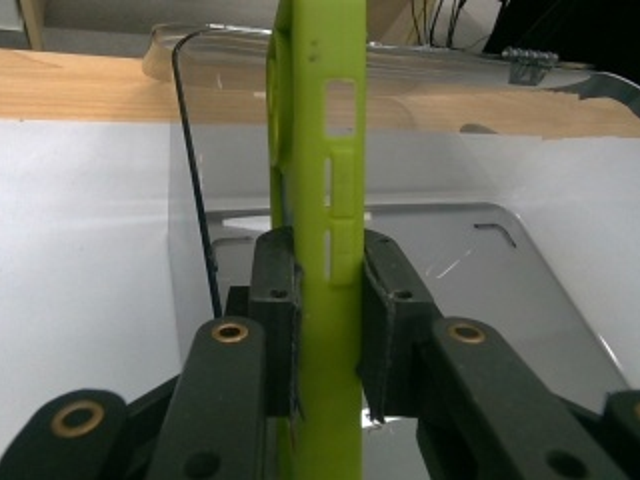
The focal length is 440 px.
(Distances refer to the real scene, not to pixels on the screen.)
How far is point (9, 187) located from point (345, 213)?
0.189 m

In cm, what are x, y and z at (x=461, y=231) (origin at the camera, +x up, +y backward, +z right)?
(0.6, -27.7, 8.6)

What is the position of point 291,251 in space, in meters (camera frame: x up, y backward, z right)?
(-0.002, -0.096, -0.007)

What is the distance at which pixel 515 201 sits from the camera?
30.2 cm

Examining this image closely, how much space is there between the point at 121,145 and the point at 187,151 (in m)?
0.147

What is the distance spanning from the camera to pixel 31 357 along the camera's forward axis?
15.7 centimetres

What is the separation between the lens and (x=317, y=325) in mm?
94

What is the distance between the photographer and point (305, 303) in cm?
9.3

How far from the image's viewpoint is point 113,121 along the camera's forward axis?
264 millimetres

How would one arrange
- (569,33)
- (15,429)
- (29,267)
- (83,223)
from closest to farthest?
(15,429) < (29,267) < (83,223) < (569,33)

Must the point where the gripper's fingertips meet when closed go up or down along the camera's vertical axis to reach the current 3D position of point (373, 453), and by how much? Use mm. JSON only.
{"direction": "down", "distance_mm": 78}

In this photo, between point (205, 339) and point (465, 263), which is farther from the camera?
point (465, 263)

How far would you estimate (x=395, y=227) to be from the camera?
10.32 inches

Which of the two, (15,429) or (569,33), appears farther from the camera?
(569,33)

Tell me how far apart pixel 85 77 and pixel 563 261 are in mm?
331

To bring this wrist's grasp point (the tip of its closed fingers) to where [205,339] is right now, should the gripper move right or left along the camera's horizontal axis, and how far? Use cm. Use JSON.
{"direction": "left", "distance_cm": 1.7}

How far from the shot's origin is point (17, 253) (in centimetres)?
17.9

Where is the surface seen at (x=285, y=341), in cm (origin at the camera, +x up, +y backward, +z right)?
(-1.8, -7.8, -0.6)

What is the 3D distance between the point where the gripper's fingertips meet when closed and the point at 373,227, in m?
0.147

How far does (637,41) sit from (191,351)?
1636 millimetres

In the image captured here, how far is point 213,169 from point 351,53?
16.8cm

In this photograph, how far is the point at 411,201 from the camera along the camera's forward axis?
27.9cm

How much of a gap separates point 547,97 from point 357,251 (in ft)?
0.644

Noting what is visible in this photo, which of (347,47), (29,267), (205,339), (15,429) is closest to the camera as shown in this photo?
(205,339)

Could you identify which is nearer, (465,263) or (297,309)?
(297,309)

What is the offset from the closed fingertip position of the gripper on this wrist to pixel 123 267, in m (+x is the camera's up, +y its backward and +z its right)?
(-0.005, -0.078, -0.089)

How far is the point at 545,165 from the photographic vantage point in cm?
27.8
